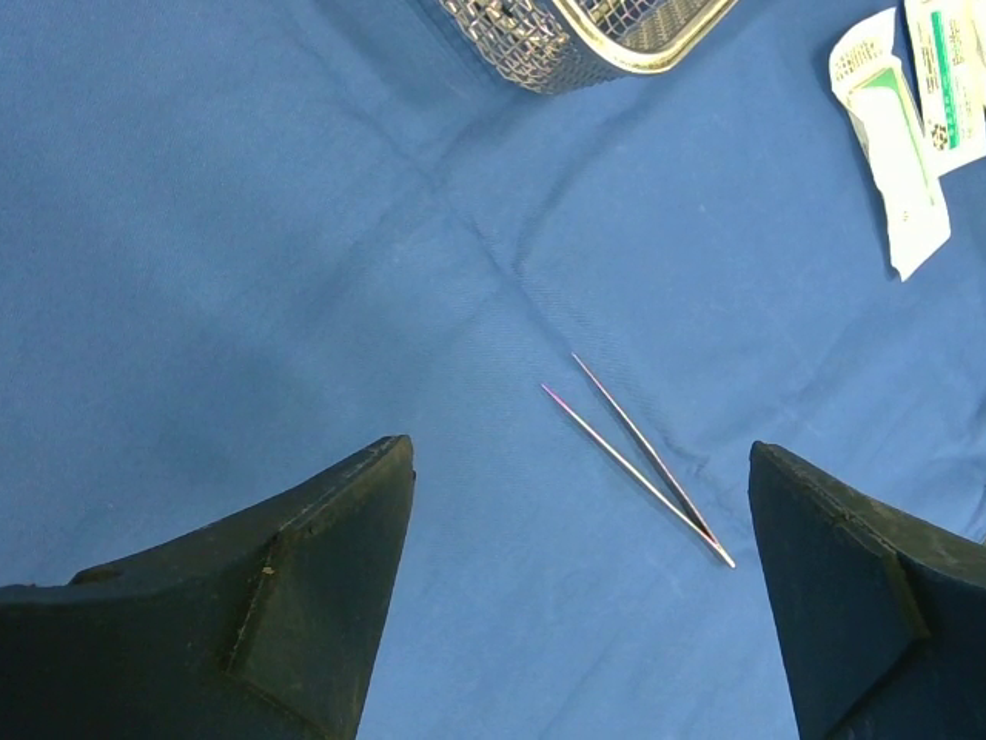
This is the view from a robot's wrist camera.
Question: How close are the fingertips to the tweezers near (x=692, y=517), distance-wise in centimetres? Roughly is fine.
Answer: 17

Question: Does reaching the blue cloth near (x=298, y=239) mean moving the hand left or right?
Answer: left

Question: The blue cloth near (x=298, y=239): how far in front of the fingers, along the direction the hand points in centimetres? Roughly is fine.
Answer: 9

